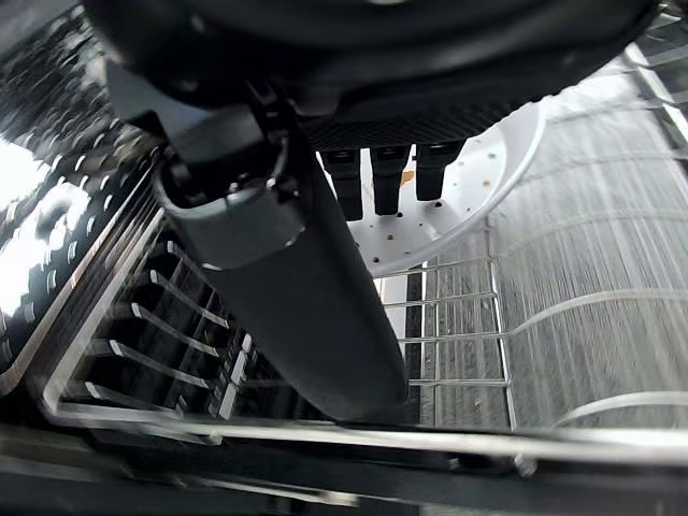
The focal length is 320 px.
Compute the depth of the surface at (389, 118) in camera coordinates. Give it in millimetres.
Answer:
Roughly 61 millimetres.
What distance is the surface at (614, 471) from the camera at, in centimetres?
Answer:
I'd estimate 9.6 centimetres.
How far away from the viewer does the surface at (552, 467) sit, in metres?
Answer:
The camera is 0.102 metres from the surface at (552, 467).
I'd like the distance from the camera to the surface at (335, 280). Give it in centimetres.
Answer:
Looks like 6.3 centimetres.
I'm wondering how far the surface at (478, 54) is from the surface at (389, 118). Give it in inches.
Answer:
Close to 0.7 inches.
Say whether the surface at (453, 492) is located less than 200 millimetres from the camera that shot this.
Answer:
yes
